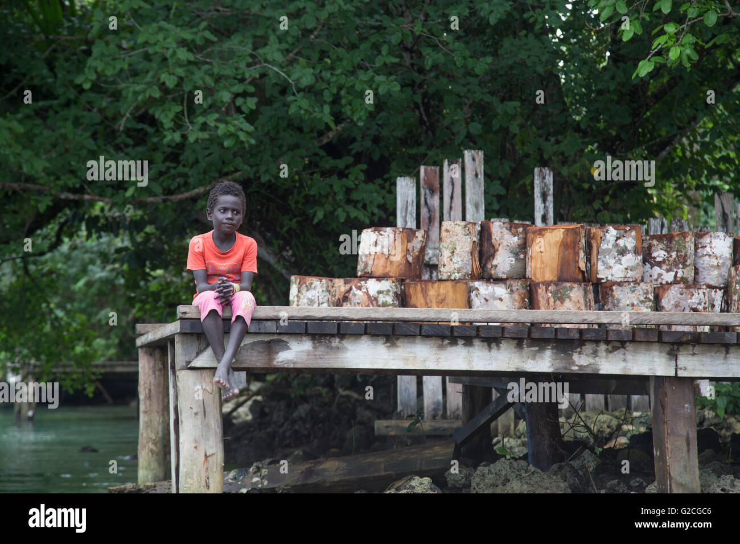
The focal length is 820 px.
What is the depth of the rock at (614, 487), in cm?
668.9
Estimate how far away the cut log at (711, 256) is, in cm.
579.7
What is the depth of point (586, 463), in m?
7.336
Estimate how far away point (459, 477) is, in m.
7.355
